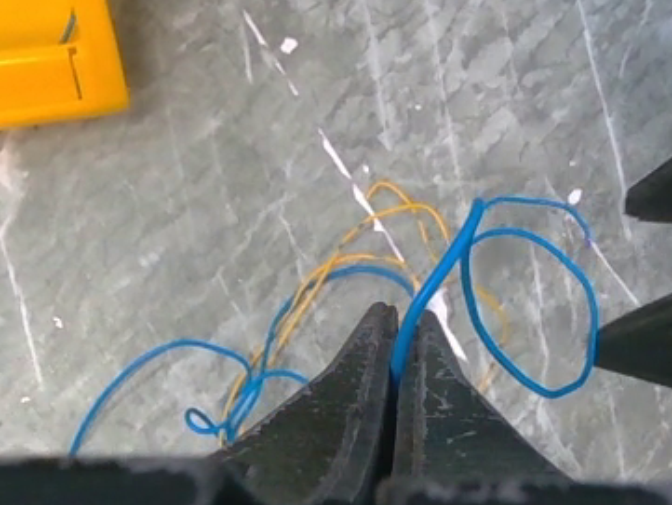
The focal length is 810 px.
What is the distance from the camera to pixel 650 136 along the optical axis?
36.5 cm

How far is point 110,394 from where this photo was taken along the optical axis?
0.317m

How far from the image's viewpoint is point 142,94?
330mm

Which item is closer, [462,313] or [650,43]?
[462,313]

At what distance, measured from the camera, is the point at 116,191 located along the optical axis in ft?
1.067

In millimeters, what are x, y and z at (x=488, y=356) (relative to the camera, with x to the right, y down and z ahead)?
(66, 45, 342)

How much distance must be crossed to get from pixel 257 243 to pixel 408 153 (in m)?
0.075

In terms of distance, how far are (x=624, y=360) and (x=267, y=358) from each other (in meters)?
0.147

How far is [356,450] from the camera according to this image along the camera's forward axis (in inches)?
3.27

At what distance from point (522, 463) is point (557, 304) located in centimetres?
28.4

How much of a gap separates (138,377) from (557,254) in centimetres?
18.2

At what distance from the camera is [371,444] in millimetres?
86

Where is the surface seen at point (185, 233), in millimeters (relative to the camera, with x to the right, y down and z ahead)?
(-58, -8, 328)

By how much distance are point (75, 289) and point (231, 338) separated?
0.061 metres

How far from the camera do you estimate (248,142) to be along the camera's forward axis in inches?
13.19

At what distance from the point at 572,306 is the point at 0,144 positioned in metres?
0.242

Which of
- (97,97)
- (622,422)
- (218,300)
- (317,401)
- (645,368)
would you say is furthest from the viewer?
(622,422)

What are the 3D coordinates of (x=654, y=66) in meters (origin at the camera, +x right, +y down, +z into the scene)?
(0.154, -0.090, 0.369)

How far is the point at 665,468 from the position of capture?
350 millimetres

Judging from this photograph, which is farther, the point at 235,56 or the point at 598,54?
the point at 598,54

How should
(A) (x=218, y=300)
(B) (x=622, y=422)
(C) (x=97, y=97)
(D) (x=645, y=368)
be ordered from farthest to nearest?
(B) (x=622, y=422) → (A) (x=218, y=300) → (C) (x=97, y=97) → (D) (x=645, y=368)

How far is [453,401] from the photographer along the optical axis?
96 mm

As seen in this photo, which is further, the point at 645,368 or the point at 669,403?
the point at 669,403
